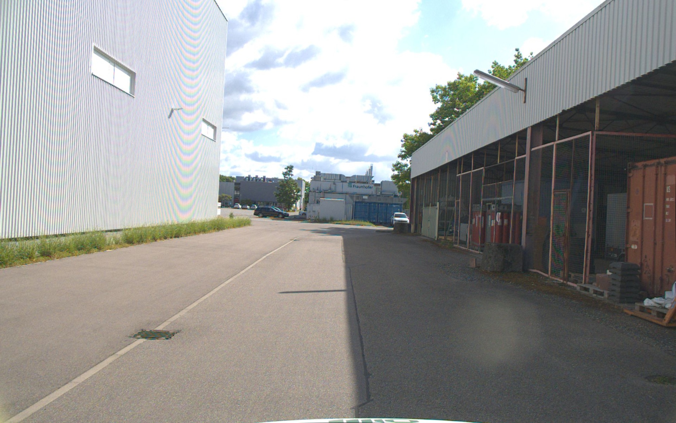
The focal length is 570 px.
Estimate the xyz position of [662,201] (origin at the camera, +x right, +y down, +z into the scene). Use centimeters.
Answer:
(596, -12, 1064)

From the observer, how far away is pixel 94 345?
6456 mm

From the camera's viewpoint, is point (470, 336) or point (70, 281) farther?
point (70, 281)

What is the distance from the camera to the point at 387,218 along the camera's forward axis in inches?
2790

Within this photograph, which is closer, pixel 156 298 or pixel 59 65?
pixel 156 298

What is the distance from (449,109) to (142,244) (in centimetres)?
3459

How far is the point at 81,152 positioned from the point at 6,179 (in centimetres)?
454

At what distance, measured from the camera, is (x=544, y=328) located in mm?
7832

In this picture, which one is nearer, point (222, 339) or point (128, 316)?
point (222, 339)

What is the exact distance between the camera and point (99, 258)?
1443 cm

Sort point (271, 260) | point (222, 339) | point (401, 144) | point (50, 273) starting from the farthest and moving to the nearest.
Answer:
point (401, 144) > point (271, 260) > point (50, 273) > point (222, 339)

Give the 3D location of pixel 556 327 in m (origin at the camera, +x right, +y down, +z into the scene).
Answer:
(2.98, 1.59, 7.97)

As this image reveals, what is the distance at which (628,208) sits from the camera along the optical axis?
465 inches

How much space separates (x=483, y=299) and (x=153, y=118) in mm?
21285

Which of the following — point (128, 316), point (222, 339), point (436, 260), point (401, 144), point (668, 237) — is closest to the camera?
point (222, 339)

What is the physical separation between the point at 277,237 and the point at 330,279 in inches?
741

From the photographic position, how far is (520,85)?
54.9 ft

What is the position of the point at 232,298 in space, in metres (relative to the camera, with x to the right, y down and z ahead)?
(-1.97, 1.53, 10.10)

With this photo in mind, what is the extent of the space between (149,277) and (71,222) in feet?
30.1

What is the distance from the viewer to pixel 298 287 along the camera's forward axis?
37.7 ft

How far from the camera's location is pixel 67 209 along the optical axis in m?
19.0

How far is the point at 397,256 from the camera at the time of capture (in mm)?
19749

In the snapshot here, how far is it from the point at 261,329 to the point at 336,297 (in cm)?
295
